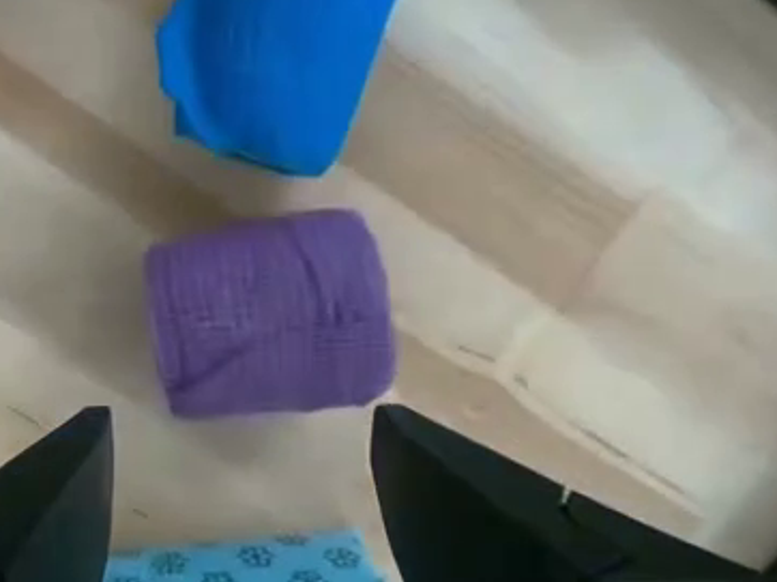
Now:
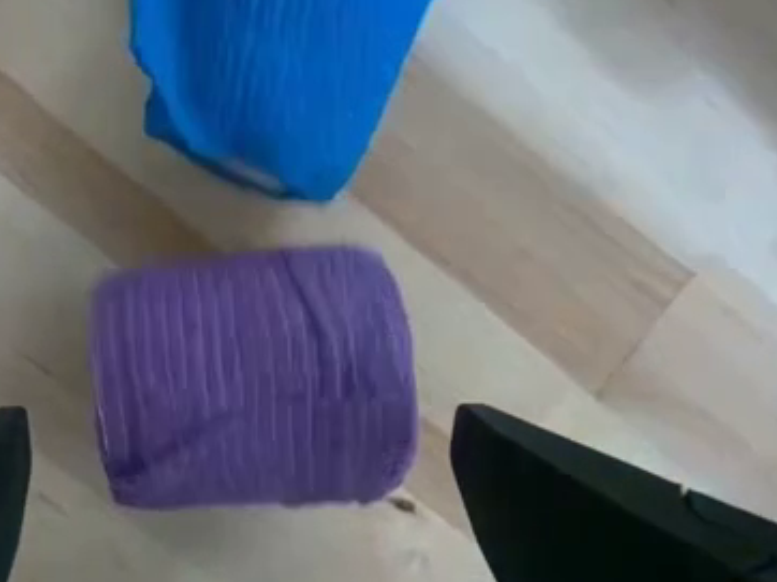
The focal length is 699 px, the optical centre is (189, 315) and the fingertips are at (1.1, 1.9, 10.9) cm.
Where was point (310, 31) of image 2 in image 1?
[294, 49]
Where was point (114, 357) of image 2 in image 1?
[166, 307]
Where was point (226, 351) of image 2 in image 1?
[247, 296]
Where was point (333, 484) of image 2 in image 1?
[334, 392]
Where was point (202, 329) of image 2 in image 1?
[228, 281]
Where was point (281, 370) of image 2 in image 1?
[288, 309]
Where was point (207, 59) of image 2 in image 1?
[218, 79]
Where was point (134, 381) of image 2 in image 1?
[180, 322]
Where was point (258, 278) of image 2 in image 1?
[269, 240]
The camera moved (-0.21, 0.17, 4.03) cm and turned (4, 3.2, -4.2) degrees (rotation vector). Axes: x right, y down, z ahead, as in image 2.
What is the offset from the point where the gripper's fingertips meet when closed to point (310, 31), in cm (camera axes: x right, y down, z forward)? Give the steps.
Match in image 1: (294, 49)
Lens distortion: small
Corrected for the turn = (294, 49) rotated by (-4, -3.2, 4.2) degrees = (269, 112)
Disparity in y = 112 - 31 = 81 px
Pixels from centre = 112 - 315 = -203 px
Depth = (focal length * move down - pixels from centre * move ahead) / disparity = (699 * 0.17 - (-203) * 4.03) / 81 = (118.83 - (-818.09)) / 81 = 936.92 / 81 = 11.6 cm
Right of the camera = (x - centre x) * depth / focal length = (310 - 189) * 11.6 / 699 = 2.0 cm
Down from the camera = (y - centre y) * depth / focal length = (31 - 315) * 11.6 / 699 = -4.7 cm
Offset = (right, down, depth) - fingertips = (2.0, -4.7, 11.6) - (1.1, 1.9, 10.9) = (0.9, -6.6, 0.7) cm
Would closing now pinch that exact spot? no
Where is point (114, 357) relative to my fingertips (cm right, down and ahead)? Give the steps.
Match in image 1: (166, 307)
Lens distortion: small, but the point shifts too little to triangulate reliably
Depth by eye: about 11.1 cm
Right of the camera = (x - centre x) * depth / focal length = (114 - 189) * 11.1 / 699 = -1.2 cm
Down from the camera = (y - centre y) * depth / focal length = (357 - 315) * 11.1 / 699 = 0.7 cm
Offset = (right, down, depth) - fingertips = (-1.2, 0.7, 11.1) - (1.1, 1.9, 10.9) = (-2.3, -1.2, 0.2) cm
Would closing now pinch that exact spot? maybe
